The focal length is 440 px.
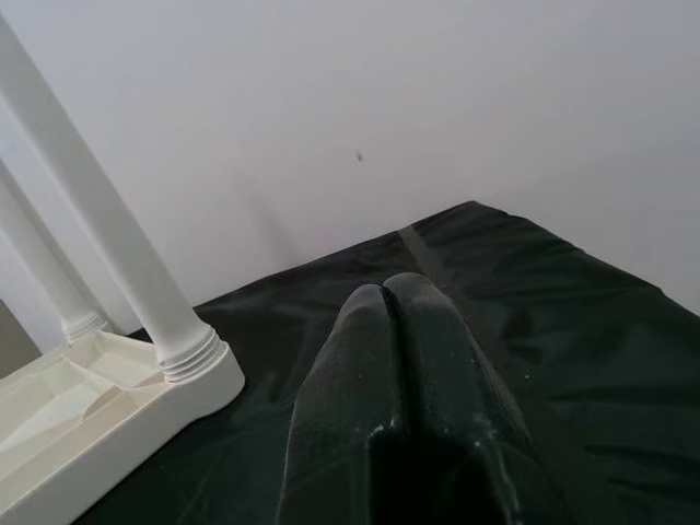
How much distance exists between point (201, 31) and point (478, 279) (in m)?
0.41

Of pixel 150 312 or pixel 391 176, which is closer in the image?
pixel 150 312

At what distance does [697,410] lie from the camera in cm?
16.5

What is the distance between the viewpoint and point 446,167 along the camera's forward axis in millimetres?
512

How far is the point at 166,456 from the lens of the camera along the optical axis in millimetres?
274

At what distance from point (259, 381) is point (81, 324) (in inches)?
12.44

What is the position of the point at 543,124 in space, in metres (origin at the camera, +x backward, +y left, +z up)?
(-0.486, -0.213, 0.147)

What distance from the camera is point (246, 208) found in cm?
55.8

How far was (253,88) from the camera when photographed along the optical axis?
513 mm

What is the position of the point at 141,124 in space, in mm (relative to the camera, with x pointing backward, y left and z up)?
(-537, 255, 163)

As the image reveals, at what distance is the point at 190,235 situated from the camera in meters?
0.57

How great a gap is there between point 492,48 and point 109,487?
0.51 m

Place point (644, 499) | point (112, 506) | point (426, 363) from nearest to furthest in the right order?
point (426, 363) → point (644, 499) → point (112, 506)

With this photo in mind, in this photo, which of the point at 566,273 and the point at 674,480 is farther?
the point at 566,273

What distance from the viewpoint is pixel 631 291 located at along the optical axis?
25.3 centimetres

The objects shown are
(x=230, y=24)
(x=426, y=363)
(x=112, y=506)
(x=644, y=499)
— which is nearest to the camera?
(x=426, y=363)

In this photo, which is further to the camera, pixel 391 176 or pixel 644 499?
pixel 391 176

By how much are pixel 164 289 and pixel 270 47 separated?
336 mm

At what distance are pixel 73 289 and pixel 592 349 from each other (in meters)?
0.55

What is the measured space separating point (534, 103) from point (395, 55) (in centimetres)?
16.1

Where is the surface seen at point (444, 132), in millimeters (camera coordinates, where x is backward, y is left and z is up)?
(-502, -107, 142)

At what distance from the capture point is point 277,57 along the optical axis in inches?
19.50

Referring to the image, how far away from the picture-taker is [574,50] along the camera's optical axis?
18.31 inches
